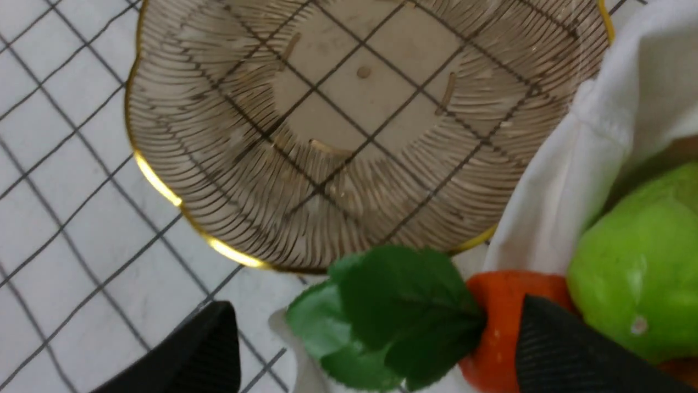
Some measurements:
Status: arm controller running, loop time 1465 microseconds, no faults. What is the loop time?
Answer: 1465 microseconds
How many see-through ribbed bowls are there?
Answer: There is one see-through ribbed bowl.
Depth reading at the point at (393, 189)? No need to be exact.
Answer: Approximately 27 centimeters.
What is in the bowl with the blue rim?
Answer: The bowl's rim is gold, not blue, and the bowl looks empty.
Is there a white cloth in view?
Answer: Yes, on the right.
